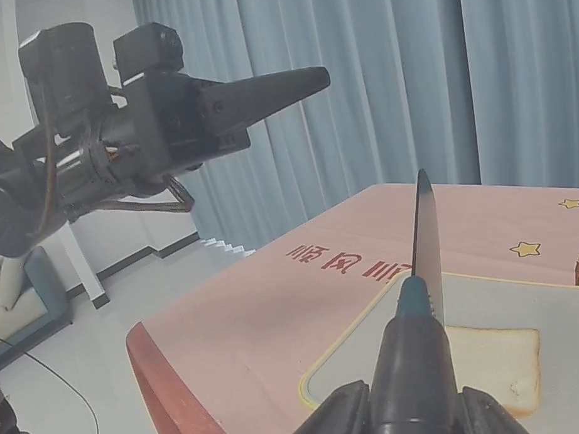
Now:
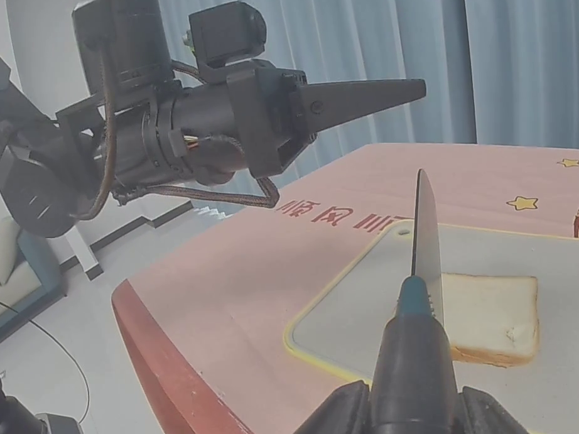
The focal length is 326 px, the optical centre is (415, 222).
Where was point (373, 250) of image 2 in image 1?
[383, 299]
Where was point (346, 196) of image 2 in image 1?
[353, 242]
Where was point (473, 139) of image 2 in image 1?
[477, 178]
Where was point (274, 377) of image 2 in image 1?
[292, 428]
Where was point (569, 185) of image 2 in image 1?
[570, 228]
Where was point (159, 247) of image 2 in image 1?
[166, 278]
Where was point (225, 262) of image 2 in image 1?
[239, 309]
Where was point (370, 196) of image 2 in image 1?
[378, 243]
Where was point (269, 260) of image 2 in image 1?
[281, 309]
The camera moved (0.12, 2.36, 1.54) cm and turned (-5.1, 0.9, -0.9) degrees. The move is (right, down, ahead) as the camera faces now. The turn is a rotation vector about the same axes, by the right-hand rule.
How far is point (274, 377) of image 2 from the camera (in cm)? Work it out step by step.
In image 1: (292, 428)
Lens distortion: too large to triangulate
Depth by eye ≈ 20.4 cm
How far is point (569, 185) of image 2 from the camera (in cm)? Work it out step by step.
In image 1: (570, 228)
Lens distortion: too large to triangulate
Depth by eye ≈ 40.0 cm
